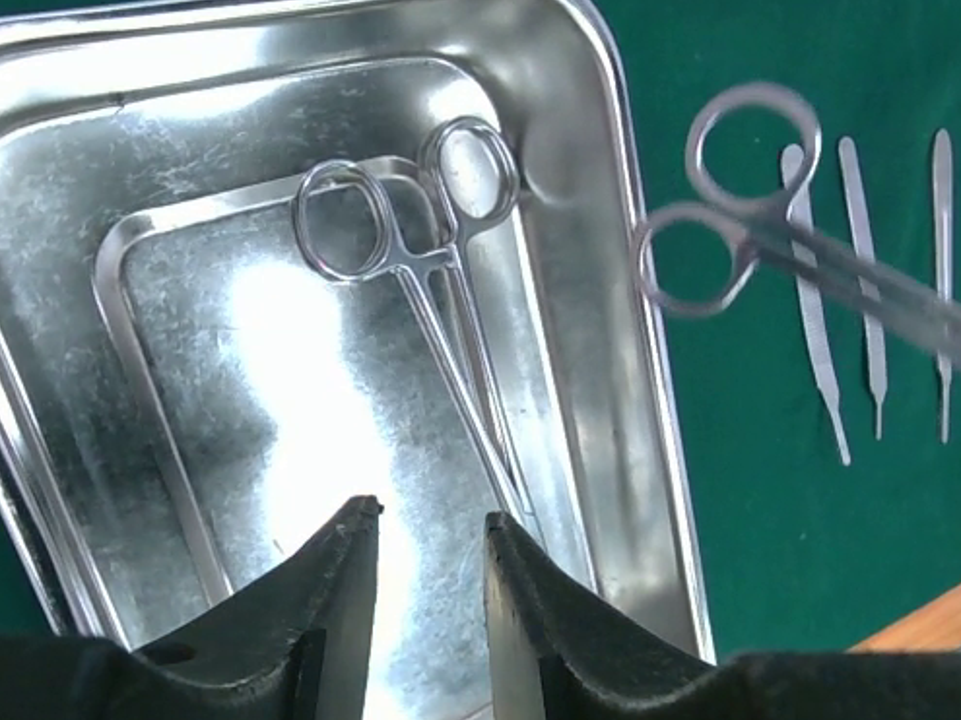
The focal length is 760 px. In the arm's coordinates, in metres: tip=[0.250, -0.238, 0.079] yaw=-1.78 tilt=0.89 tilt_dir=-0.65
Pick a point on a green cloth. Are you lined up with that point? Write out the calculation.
Green cloth: at (899, 49)
Spot straight below the gripper: (319, 474)
Offset right in the image ≈ 0.232 m
Offset up in the image ≈ 0.156 m
Image right, in the arm's axes = (cos(yaw), sin(yaw)) = (cos(-1.78), sin(-1.78)) = (-0.208, -0.978)
Image up, in the arm's axes = (-sin(yaw), cos(yaw)) = (0.978, -0.208)
Move = offset right × image right + offset up × image up = 0.232 × (-0.208, -0.978) + 0.156 × (0.978, -0.208) = (0.104, -0.259) m
New position = tip + move = (0.250, -0.238) + (0.104, -0.259) = (0.354, -0.497) m
Length of the move = √(0.104² + (-0.259)²) = 0.279 m
Lined up (within 0.02 m)? 0.279 ≥ 0.02, so no
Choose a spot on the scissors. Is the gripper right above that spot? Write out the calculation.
Scissors: at (478, 398)
Spot straight below the gripper: (319, 474)
Offset right in the image ≈ 0.050 m
Offset up in the image ≈ 0.020 m
Image right, in the arm's axes = (cos(yaw), sin(yaw)) = (cos(-1.78), sin(-1.78)) = (-0.208, -0.978)
Image up, in the arm's axes = (-sin(yaw), cos(yaw)) = (0.978, -0.208)
Move = offset right × image right + offset up × image up = 0.050 × (-0.208, -0.978) + 0.020 × (0.978, -0.208) = (0.009, -0.053) m
New position = tip + move = (0.250, -0.238) + (0.009, -0.053) = (0.259, -0.291) m
Length of the move = √(0.009² + (-0.053)²) = 0.054 m
Lined up (within 0.02 m)? 0.054 ≥ 0.02, so no
